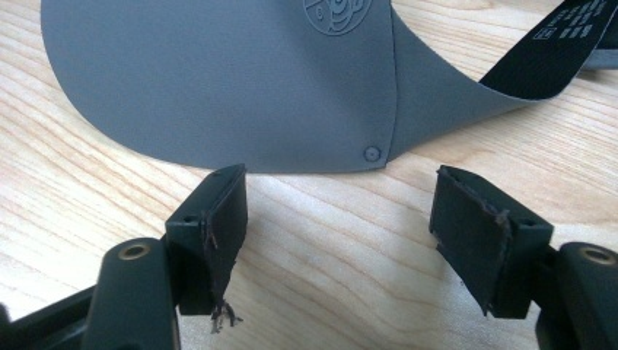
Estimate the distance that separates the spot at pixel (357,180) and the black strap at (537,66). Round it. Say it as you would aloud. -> Nine centimetres
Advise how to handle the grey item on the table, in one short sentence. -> Grip it gently by its edge so that the thin, flexible material doesn't crease.
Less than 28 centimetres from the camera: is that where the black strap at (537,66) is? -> Yes
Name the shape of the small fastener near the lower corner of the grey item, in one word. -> Round
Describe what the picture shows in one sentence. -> A grey, visor-like item with a curved edge and a dark strap lies on a pale wood-grain surface, with two black gripper fingers in front of it.
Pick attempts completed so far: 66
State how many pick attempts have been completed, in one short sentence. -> So far, 66 pick attempts have been completed.
